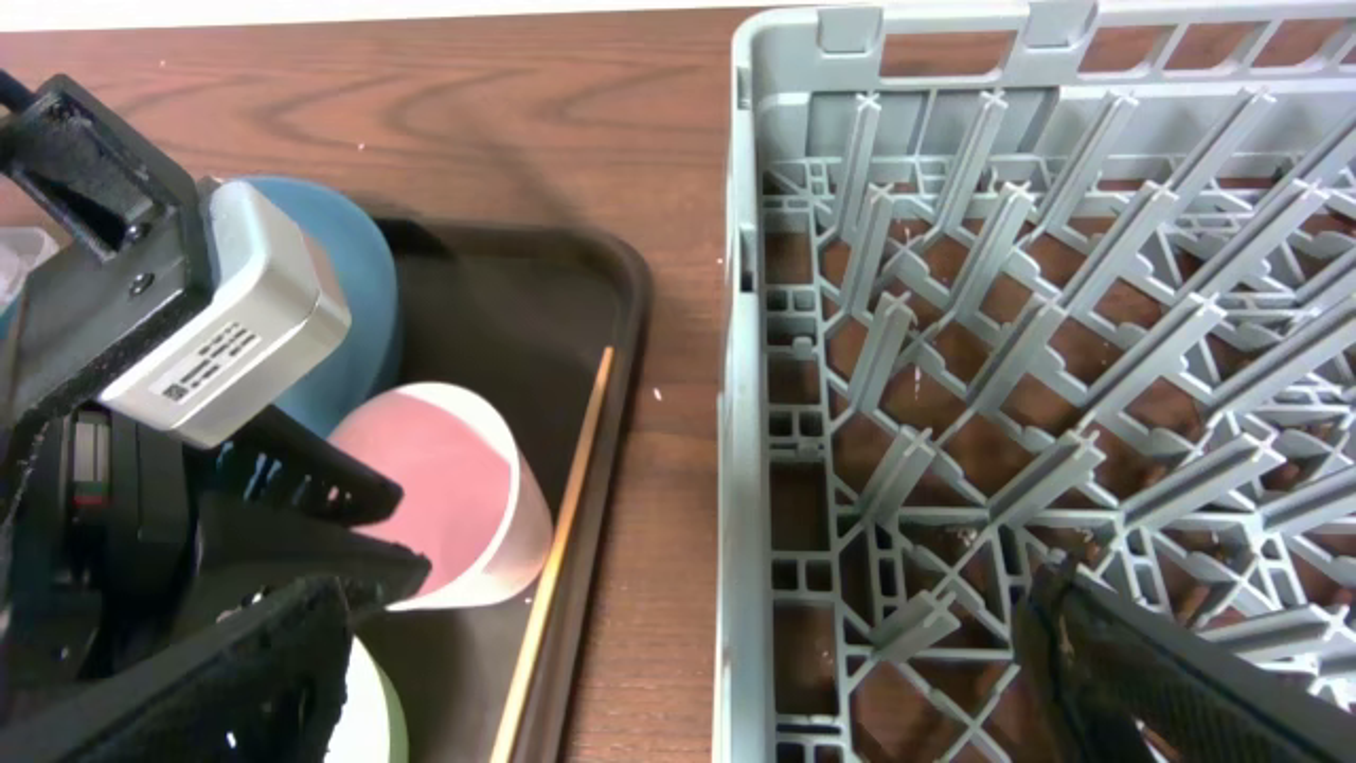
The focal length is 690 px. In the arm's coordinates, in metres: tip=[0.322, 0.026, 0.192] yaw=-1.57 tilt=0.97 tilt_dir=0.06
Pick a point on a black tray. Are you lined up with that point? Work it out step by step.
Black tray: at (520, 295)
Spot straight below the gripper: (715, 731)
Gap right in the picture ≈ -0.100 m
Gap up in the picture ≈ 0.208 m
Picture right, in the arm's axes = (cos(yaw), sin(yaw)) = (cos(-1.57), sin(-1.57)) = (0.001, -1.000)
Picture up, in the arm's axes = (-sin(yaw), cos(yaw)) = (1.000, 0.001)
Move = gap right × picture right + gap up × picture up = -0.100 × (0.001, -1.000) + 0.208 × (1.000, 0.001) = (0.208, 0.100) m
New position = tip + move = (0.322, 0.026) + (0.208, 0.100) = (0.530, 0.126) m
Length of the move = √(0.208² + 0.100²) = 0.231 m
Lined up (within 0.02 m)? 0.231 ≥ 0.02, so no
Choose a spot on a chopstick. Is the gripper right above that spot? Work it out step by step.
Chopstick: at (511, 719)
Spot straight below the gripper: (715, 731)
Gap right in the picture ≈ -0.079 m
Gap up in the picture ≈ 0.003 m
Picture right, in the arm's axes = (cos(yaw), sin(yaw)) = (cos(-1.57), sin(-1.57)) = (0.001, -1.000)
Picture up, in the arm's axes = (-sin(yaw), cos(yaw)) = (1.000, 0.001)
Move = gap right × picture right + gap up × picture up = -0.079 × (0.001, -1.000) + 0.003 × (1.000, 0.001) = (0.003, 0.079) m
New position = tip + move = (0.322, 0.026) + (0.003, 0.079) = (0.325, 0.105) m
Length of the move = √(0.003² + 0.079²) = 0.079 m
Lined up (within 0.02 m)? 0.079 ≥ 0.02, so no
